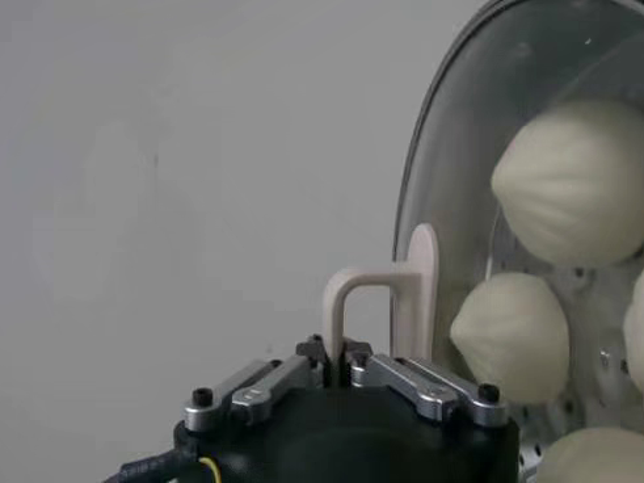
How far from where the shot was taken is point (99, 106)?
1.570 feet

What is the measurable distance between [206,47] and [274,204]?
7.53 inches

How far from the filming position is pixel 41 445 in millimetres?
509

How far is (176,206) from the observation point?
1.637 feet

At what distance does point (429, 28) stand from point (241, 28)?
0.22 metres

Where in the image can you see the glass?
(568, 51)

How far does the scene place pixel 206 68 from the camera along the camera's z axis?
0.49 m

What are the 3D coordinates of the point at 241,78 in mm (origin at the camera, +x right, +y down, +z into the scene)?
(-92, -186, 492)

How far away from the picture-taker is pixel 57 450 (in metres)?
0.51

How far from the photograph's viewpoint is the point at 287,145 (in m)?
0.51

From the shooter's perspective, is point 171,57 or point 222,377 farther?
point 222,377

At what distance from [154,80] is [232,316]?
287 mm

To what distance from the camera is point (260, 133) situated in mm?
501

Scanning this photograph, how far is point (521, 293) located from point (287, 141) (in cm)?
33.5

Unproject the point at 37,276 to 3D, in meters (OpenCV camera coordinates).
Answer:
(-0.333, 0.041, 0.489)

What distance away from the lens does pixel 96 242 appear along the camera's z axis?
493mm

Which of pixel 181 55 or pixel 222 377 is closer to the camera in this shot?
pixel 181 55
